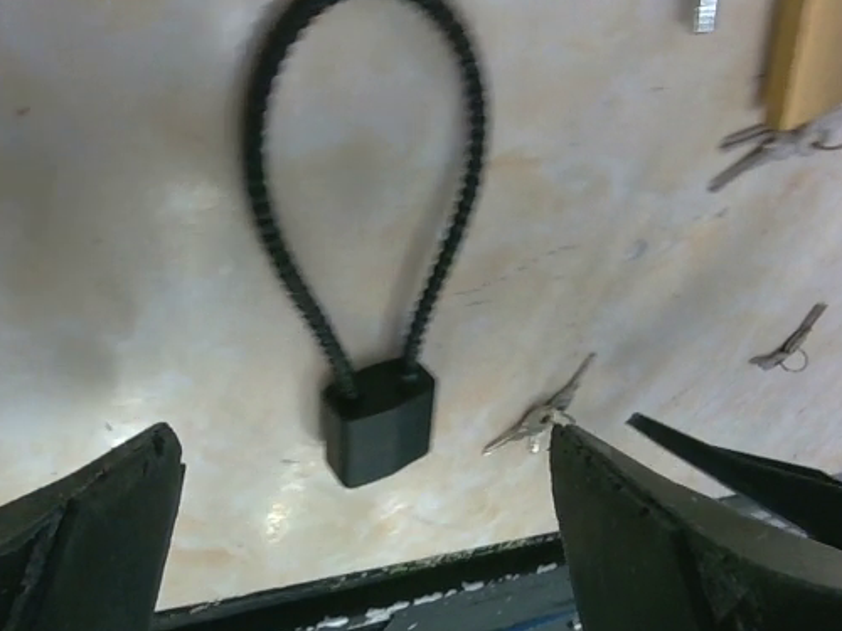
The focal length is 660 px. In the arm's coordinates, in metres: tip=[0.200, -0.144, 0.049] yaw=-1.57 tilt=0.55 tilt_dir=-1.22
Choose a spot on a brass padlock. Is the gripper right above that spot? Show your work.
Brass padlock: pixel (831, 51)
Spot straight below the gripper: (289, 343)
Error right in the picture ≈ 0.170 m
Error up in the picture ≈ 0.055 m
Picture right, in the arm's axes = (cos(yaw), sin(yaw)) = (cos(-1.57), sin(-1.57)) = (0.001, -1.000)
Picture up, in the arm's axes = (-sin(yaw), cos(yaw)) = (1.000, 0.001)
Move = error right × picture right + error up × picture up = 0.170 × (0.001, -1.000) + 0.055 × (1.000, 0.001) = (0.055, -0.170) m
New position = tip + move = (0.200, -0.144) + (0.055, -0.170) = (0.255, -0.314) m
Length of the move = √(0.055² + (-0.170)²) = 0.179 m
Lined up (within 0.02 m)? 0.179 ≥ 0.02, so no
